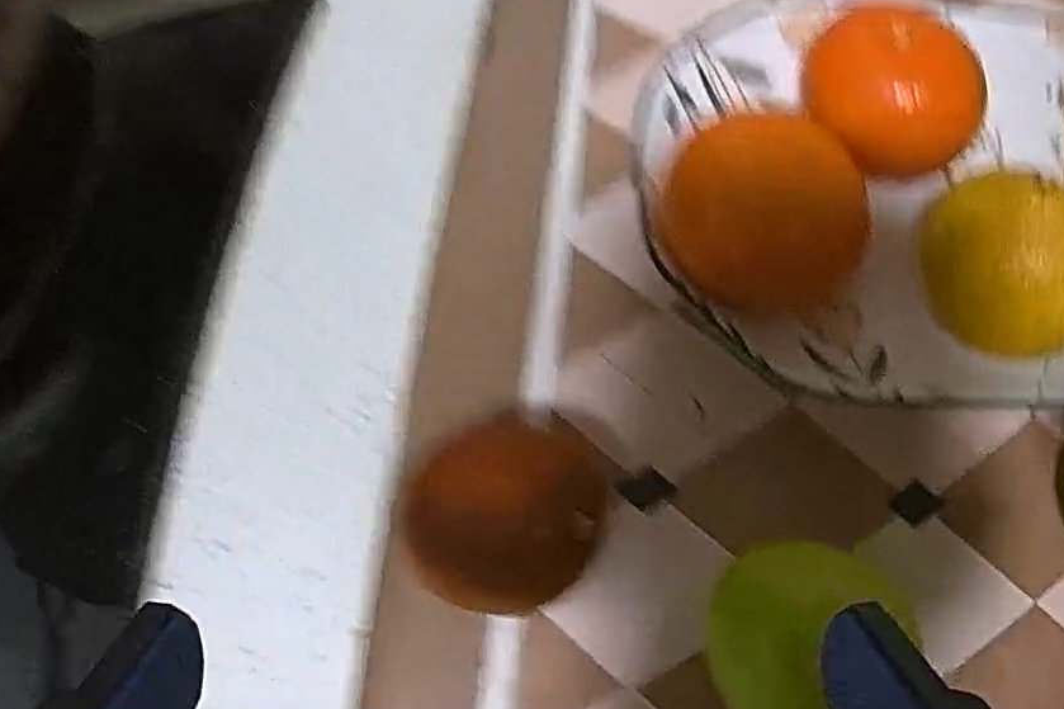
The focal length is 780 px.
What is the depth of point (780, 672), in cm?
16.2
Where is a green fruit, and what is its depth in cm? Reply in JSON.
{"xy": [772, 606], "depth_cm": 16.8}
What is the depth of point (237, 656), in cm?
24.0
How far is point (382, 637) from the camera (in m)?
0.230
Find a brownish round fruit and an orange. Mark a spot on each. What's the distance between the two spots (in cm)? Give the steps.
Brownish round fruit: at (505, 509), depth ≈ 18.7 cm
Orange: at (893, 80), depth ≈ 19.3 cm
Gap across the image ≈ 16.3 cm
Depth gap = 19.3 − 18.7 = 0.6 cm
Distance = √(gap across the image² + depth gap²) = √(16.3² + 0.6²) = 16.3 cm
